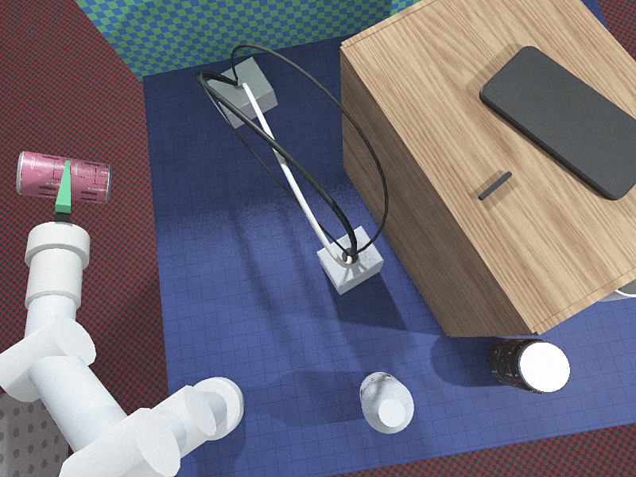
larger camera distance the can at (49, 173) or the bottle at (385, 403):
can
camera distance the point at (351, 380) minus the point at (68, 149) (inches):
-35.9
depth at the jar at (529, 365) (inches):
20.5
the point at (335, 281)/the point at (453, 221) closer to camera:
point at (453, 221)
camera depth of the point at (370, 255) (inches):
23.2
